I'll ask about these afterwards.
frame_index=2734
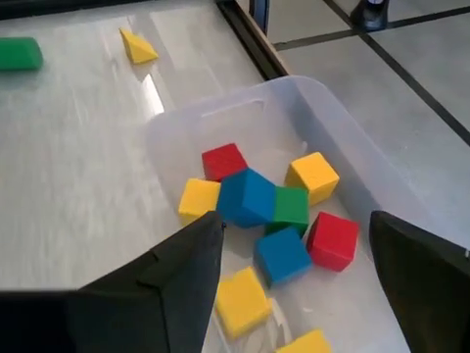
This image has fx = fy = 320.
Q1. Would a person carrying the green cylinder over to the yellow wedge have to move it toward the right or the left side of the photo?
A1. Right.

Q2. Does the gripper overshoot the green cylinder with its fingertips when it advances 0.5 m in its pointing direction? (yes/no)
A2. Yes.

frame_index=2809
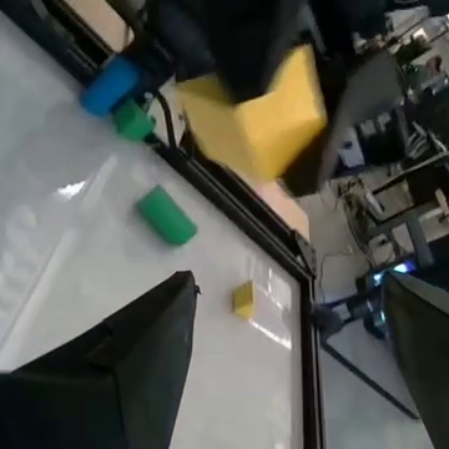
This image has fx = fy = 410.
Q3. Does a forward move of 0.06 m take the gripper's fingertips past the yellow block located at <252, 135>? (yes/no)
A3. Yes.

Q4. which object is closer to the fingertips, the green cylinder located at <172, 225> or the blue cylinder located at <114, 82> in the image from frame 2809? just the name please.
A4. The green cylinder.

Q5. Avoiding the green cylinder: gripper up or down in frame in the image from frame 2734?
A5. Down.

